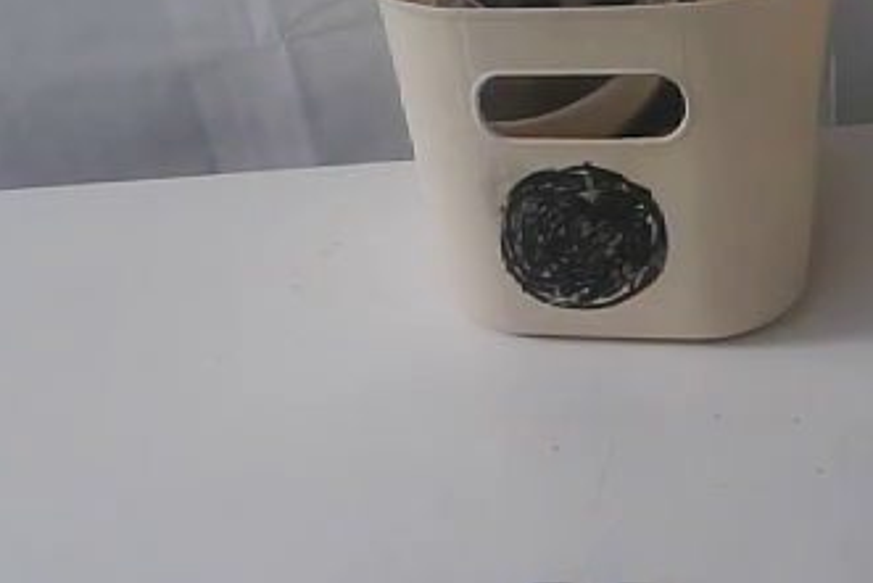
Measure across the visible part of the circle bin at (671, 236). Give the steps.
Physical size ≈ 15.6 cm
Edge pixels: (402, 90), (818, 101)
Apparent size = √((818 - 402)² + (101 - 90)²) = 416 px
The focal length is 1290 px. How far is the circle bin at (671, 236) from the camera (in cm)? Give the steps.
Distance from the camera = focal length × physical size / apparent size = 1290 × 15.6 / 416 = 48.4 cm
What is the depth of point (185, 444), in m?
0.497
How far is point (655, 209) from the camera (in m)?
0.487
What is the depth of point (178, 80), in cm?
78.2
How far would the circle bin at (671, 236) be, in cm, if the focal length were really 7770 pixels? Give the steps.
Distance from the camera = focal length × physical size / apparent size = 7770 × 15.6 / 416 = 291.4 cm
